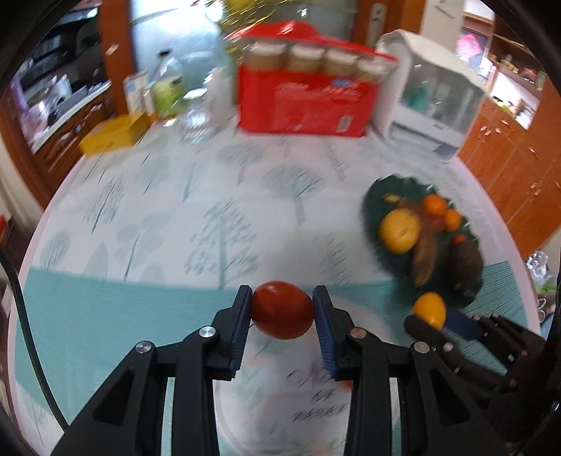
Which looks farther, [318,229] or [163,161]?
[163,161]

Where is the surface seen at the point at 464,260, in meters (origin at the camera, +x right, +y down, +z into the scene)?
(0.243, 0.030, 0.204)

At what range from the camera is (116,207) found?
275mm

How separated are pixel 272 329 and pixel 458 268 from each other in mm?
263

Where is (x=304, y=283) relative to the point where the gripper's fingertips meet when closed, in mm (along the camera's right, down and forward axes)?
(29, 15, 103)

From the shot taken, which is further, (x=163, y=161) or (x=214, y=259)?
(x=163, y=161)

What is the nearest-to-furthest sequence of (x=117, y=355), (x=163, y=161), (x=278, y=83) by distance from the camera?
(x=117, y=355), (x=278, y=83), (x=163, y=161)

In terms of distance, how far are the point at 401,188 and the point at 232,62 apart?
0.509 m

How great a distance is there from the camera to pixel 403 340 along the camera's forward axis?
0.198 metres

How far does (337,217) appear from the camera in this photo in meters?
0.292

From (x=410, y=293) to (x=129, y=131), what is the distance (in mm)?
600

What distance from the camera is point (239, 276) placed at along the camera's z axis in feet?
0.762

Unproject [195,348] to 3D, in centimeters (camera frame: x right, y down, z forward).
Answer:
(-2.9, 3.8, 6.4)

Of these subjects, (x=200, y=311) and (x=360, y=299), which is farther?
(x=360, y=299)

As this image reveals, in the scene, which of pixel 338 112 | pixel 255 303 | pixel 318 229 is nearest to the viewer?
pixel 255 303

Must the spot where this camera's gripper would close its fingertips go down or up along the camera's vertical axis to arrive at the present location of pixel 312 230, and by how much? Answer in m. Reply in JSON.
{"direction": "up", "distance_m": 0.044}

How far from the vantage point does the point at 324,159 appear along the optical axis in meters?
0.372

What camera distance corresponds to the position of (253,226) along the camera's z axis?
27.3cm

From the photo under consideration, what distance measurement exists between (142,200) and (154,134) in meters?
0.236

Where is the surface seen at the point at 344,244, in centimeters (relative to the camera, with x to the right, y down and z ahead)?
(8.4, 0.9, 26.8)

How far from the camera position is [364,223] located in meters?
0.291

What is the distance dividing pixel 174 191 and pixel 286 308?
0.276 m

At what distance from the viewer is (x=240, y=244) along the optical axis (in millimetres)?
256

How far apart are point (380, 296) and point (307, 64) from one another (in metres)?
0.379

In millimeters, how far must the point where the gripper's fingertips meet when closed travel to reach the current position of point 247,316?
37

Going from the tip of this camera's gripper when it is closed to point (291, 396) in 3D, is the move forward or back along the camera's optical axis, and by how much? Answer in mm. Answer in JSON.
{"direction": "forward", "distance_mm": 33}

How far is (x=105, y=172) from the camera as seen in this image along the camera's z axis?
1.059 feet
